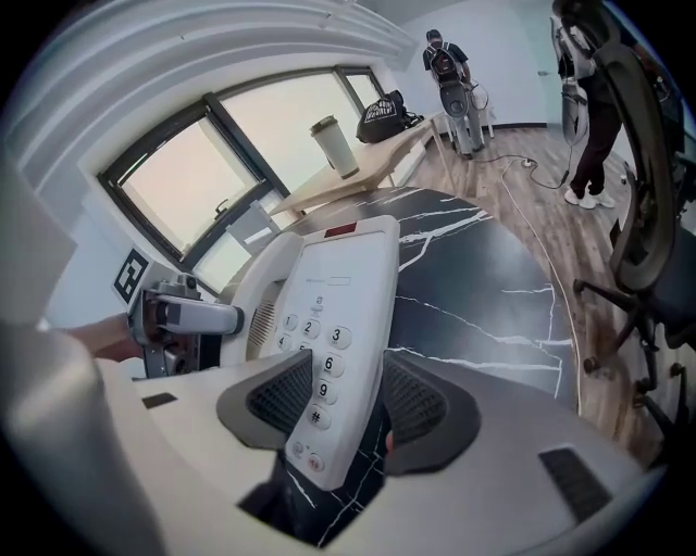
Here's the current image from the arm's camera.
Checking: how far is the cup located at x=333, y=144 from my camera right now?
Answer: Approximately 40.2 cm.
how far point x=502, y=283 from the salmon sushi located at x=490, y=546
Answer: I'd need a view that shows the salmon sushi, and this one doesn't.
